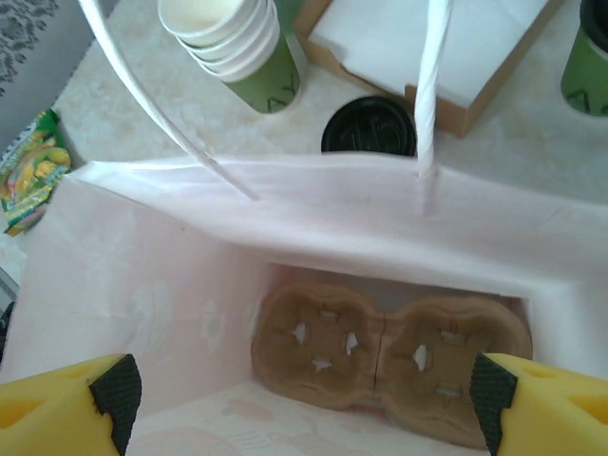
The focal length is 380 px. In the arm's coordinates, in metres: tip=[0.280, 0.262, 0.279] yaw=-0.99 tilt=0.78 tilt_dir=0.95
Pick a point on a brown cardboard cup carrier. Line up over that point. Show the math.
Brown cardboard cup carrier: at (389, 351)
Spot straight below the gripper: (399, 343)
Error right in the picture: about -0.007 m
Error up in the picture: about -0.006 m
Picture right, in the arm's axes = (cos(yaw), sin(yaw)) = (cos(-0.99), sin(-0.99)) = (0.549, -0.836)
Picture up, in the arm's axes = (-sin(yaw), cos(yaw)) = (0.836, 0.549)
Move = error right * picture right + error up * picture up = -0.007 * (0.549, -0.836) + (-0.006) * (0.836, 0.549) = (-0.009, 0.003) m
New position = tip + move = (0.280, 0.262) + (-0.009, 0.003) = (0.271, 0.265) m
Length of the move = sqrt((-0.009)^2 + 0.003^2) = 0.009 m
Lined up before the move (within 0.02 m)? 0.009 < 0.02, so yes
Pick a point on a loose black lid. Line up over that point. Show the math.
Loose black lid: at (369, 128)
Spot straight below the gripper: (399, 343)
Error right in the picture: about -0.016 m
Error up in the picture: about 0.205 m
Picture right, in the arm's axes = (cos(yaw), sin(yaw)) = (cos(-0.99), sin(-0.99)) = (0.549, -0.836)
Picture up, in the arm's axes = (-sin(yaw), cos(yaw)) = (0.836, 0.549)
Move = error right * picture right + error up * picture up = -0.016 * (0.549, -0.836) + 0.205 * (0.836, 0.549) = (0.163, 0.126) m
New position = tip + move = (0.280, 0.262) + (0.163, 0.126) = (0.443, 0.388) m
Length of the move = sqrt(0.163^2 + 0.126^2) = 0.206 m
Lined up before the move (within 0.02 m)? 0.206 >= 0.02, so no
